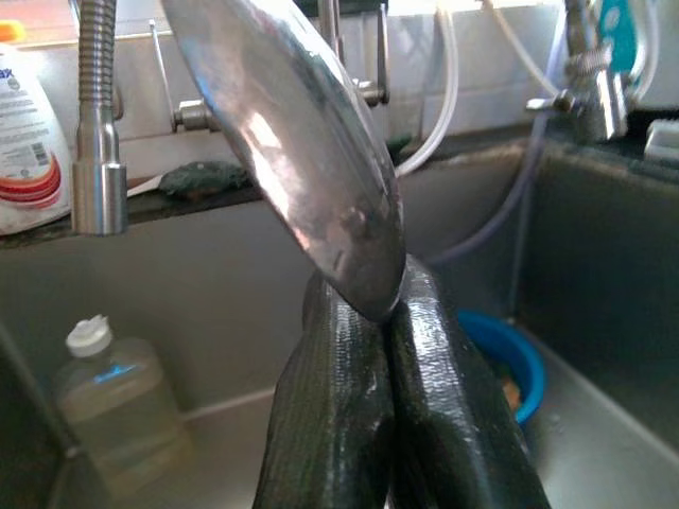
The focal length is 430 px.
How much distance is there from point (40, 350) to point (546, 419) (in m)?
0.458

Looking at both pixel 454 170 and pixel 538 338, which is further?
pixel 538 338

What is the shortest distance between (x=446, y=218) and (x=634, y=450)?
0.264m

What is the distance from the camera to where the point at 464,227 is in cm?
44.4

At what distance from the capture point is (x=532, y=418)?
0.406m

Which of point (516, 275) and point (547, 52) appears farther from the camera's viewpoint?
point (516, 275)

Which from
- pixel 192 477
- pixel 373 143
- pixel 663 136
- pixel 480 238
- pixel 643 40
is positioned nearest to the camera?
pixel 373 143

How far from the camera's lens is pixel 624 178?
1.125ft

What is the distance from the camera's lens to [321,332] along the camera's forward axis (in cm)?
6.4

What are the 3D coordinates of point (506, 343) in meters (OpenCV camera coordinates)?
(0.169, 0.095, 0.435)

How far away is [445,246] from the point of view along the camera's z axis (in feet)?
1.466

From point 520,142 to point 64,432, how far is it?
0.520 m

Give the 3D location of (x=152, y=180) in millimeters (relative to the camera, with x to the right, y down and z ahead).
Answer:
(-170, -63, 379)

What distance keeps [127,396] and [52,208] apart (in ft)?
0.526

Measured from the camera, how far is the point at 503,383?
417 millimetres

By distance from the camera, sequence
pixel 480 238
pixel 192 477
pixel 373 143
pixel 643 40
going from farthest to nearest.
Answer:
1. pixel 480 238
2. pixel 192 477
3. pixel 643 40
4. pixel 373 143

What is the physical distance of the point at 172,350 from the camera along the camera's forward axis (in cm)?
39.4

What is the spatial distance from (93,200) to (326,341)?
0.178m

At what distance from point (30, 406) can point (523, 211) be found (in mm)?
502

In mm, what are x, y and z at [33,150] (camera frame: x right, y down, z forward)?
(-232, -76, 316)

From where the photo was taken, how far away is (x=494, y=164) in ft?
1.395

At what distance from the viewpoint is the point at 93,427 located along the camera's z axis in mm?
334

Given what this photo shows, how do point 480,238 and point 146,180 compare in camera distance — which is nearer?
point 146,180
